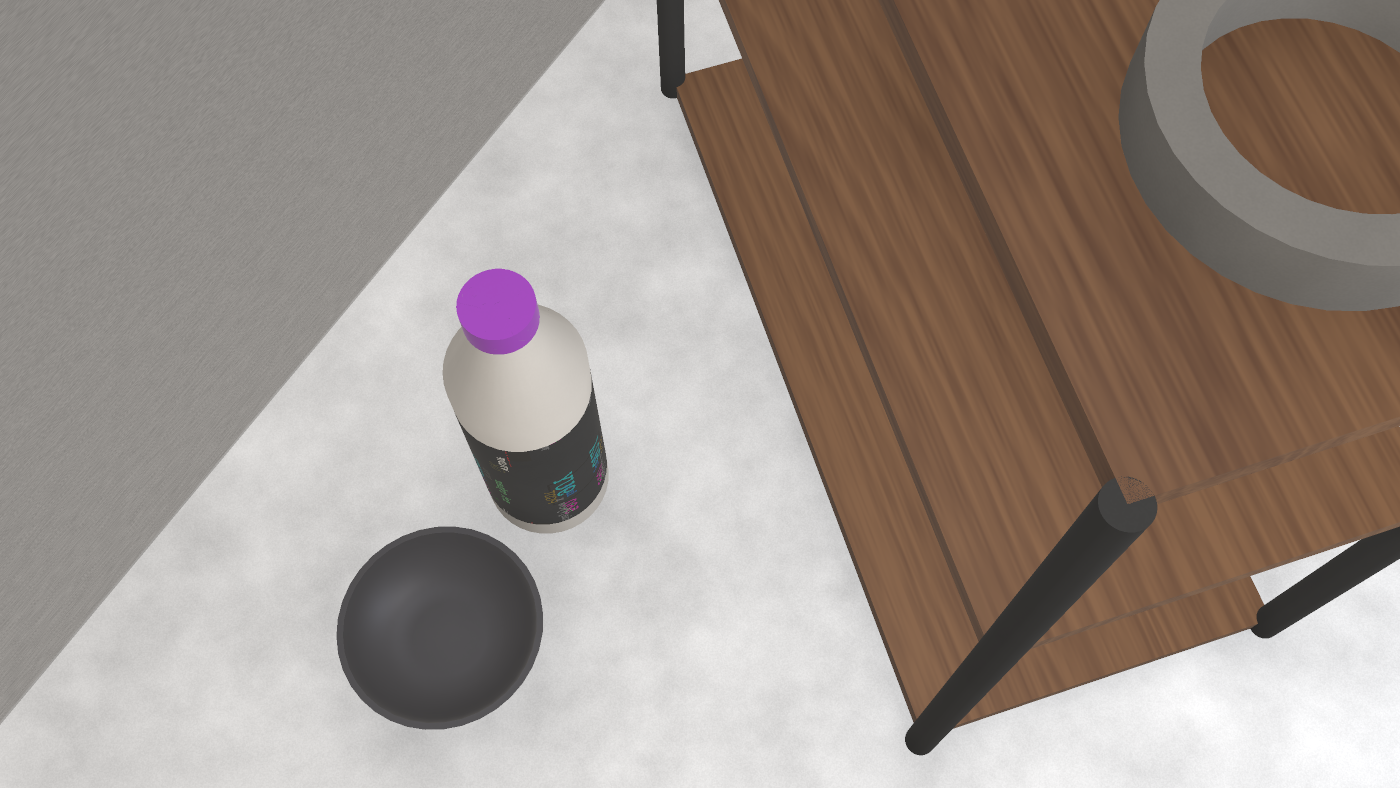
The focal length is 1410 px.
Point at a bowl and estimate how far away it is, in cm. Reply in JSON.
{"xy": [439, 628], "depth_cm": 67.4}
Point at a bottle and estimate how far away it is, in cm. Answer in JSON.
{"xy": [526, 404], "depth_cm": 56.2}
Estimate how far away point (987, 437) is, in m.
0.52
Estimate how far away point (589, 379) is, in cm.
59.1
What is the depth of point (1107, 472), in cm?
34.2
